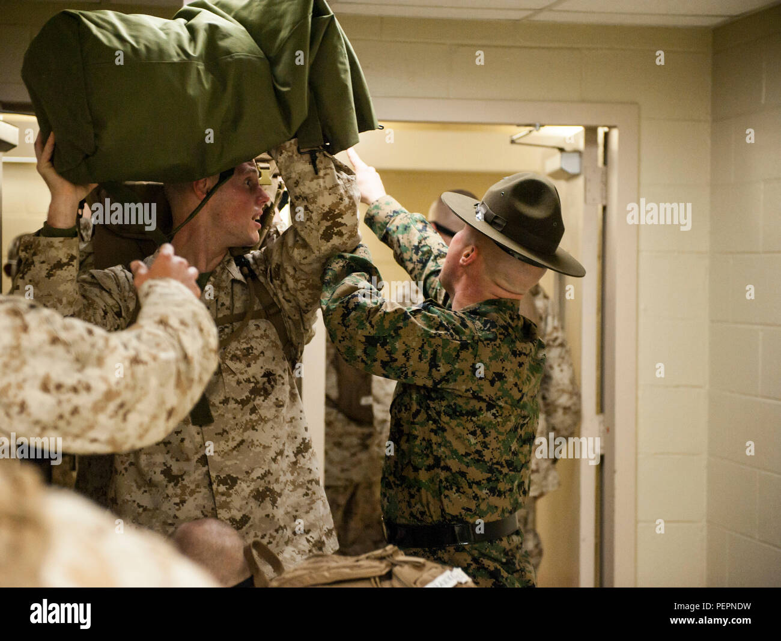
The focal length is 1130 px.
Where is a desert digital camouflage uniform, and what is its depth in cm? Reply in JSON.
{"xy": [241, 383], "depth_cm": 251.9}
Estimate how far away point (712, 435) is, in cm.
388.5
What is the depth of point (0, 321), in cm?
179.4
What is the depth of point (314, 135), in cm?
237.6
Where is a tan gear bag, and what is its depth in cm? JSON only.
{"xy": [354, 570], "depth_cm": 210.7}
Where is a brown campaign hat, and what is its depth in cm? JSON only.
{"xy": [521, 220], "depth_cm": 258.4}
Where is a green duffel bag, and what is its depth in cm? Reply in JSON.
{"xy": [151, 96], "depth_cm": 221.6}
